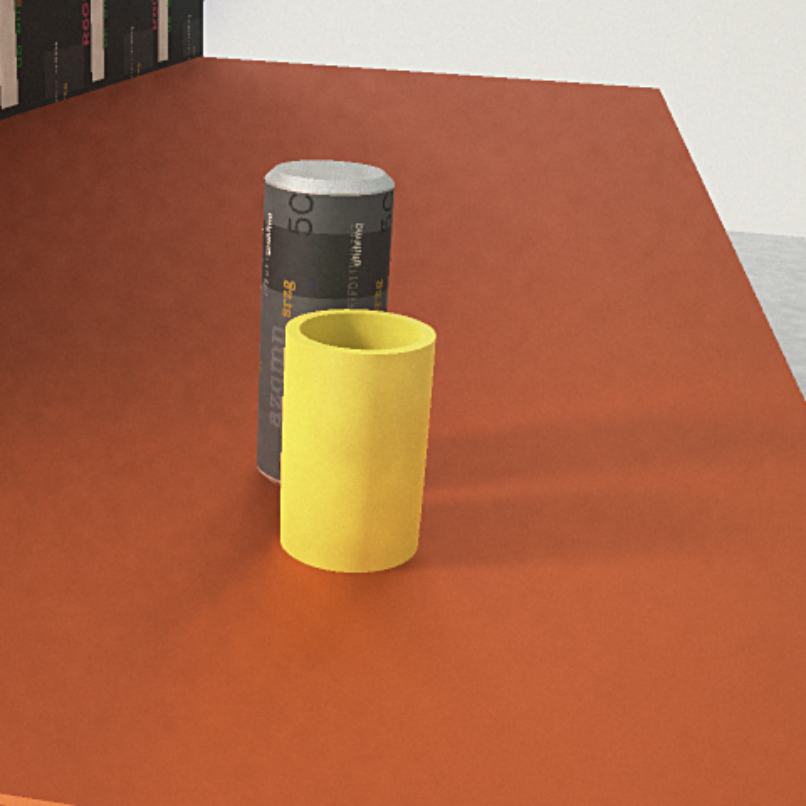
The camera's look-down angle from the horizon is 20 degrees.
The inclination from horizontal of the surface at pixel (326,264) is 90 degrees.
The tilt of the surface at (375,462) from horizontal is 90 degrees.
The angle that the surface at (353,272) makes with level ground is 90 degrees.
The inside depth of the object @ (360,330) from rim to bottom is 8.4 cm.
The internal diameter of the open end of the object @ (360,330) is 4.6 cm.
